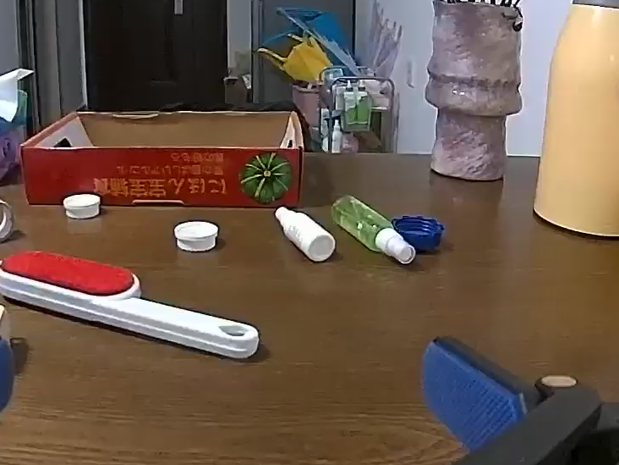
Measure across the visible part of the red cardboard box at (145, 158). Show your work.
True size ≈ 32.8 cm
Edges: (22, 158), (303, 160)
Size in the image = √((303 − 22)² + (160 − 158)²) = 281 px
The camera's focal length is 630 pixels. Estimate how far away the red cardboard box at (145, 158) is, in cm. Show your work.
Depth = focal length × true size ÷ size in the image = 630 × 32.8 ÷ 281 = 73.5 cm
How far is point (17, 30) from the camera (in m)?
3.73
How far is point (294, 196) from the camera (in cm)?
71.5
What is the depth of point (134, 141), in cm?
93.9
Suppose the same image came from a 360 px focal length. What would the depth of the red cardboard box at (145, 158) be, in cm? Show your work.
Depth = focal length × true size ÷ size in the image = 360 × 32.8 ÷ 281 = 42.0 cm
